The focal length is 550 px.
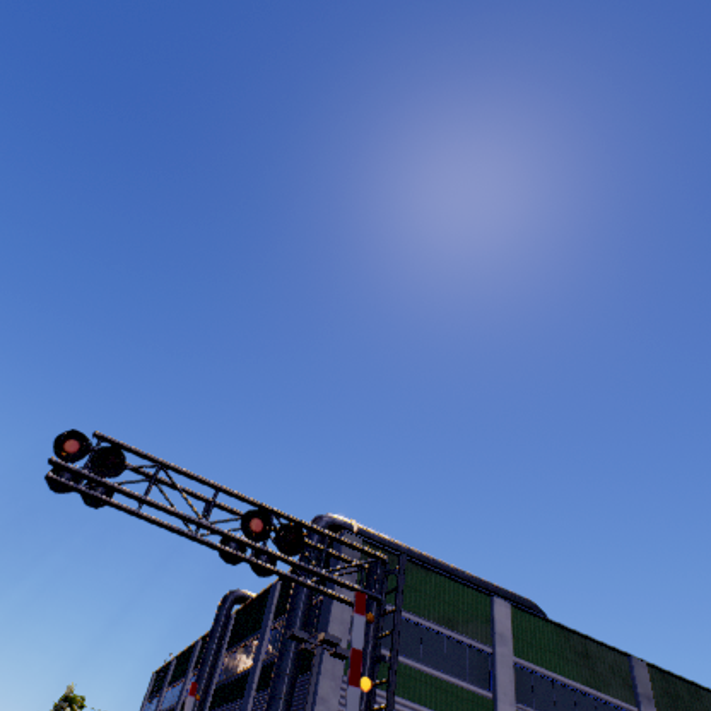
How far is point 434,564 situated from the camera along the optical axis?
27593 millimetres

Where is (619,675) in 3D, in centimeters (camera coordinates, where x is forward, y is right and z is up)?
(2833, 1231, -1552)

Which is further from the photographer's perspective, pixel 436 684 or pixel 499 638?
pixel 499 638

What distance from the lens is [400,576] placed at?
13.0 m

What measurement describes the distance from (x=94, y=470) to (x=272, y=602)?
22191mm

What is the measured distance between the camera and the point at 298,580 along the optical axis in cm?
1247

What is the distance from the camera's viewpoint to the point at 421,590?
25558 millimetres

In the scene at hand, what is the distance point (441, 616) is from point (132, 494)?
18.8 meters

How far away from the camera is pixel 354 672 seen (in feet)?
33.7

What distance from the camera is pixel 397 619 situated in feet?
40.5

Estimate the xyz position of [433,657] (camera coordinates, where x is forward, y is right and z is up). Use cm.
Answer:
(2413, 306, -1298)

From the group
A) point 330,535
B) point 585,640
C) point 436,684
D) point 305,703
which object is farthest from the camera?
point 585,640

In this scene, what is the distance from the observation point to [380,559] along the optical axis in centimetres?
1297

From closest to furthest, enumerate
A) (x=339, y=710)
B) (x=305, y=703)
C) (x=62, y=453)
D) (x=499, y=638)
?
(x=62, y=453) → (x=305, y=703) → (x=339, y=710) → (x=499, y=638)

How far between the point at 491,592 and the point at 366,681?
2003cm

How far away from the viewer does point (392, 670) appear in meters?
11.6

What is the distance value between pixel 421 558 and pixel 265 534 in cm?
1776

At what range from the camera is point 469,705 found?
23.6 meters

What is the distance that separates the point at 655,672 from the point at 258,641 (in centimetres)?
1985

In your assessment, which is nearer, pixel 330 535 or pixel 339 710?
pixel 330 535

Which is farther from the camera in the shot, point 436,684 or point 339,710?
point 436,684

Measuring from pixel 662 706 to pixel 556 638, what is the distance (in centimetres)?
606

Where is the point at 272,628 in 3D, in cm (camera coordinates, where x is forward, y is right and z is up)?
(2859, -455, -1446)
